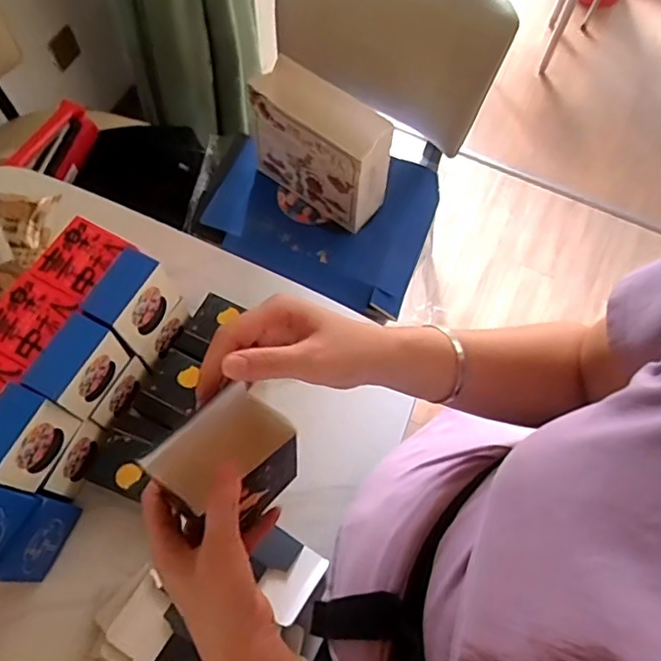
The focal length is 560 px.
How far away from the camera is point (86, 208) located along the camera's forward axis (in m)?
0.799

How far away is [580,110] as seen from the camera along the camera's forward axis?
1808 mm

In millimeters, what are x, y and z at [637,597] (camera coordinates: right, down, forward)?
(133, 115, 241)

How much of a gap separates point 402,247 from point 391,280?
77 mm

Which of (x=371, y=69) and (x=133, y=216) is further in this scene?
(x=371, y=69)

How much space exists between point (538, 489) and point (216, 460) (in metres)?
0.200

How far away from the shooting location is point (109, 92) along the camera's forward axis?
5.181ft

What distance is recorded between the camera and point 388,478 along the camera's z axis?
0.560 meters

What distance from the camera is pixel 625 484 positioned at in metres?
0.267

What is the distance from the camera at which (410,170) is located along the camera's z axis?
44.72 inches

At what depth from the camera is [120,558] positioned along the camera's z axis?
2.142 ft

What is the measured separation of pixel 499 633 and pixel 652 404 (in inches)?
5.35

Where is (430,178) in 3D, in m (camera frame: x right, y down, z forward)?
(0.205, -0.313, 1.154)

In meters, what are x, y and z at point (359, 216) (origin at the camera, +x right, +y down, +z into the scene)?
(0.054, -0.213, 1.041)

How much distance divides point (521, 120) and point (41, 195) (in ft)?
4.976

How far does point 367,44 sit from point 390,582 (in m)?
0.982

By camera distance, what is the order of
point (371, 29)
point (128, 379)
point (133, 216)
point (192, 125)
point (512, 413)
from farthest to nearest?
point (192, 125), point (371, 29), point (133, 216), point (128, 379), point (512, 413)

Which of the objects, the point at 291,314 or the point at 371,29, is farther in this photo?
the point at 371,29

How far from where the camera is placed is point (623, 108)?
1.801 meters

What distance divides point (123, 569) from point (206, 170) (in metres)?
0.858

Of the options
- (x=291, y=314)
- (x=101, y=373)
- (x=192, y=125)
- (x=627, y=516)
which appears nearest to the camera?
(x=627, y=516)

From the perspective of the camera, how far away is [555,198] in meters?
1.641

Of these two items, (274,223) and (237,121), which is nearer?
(274,223)
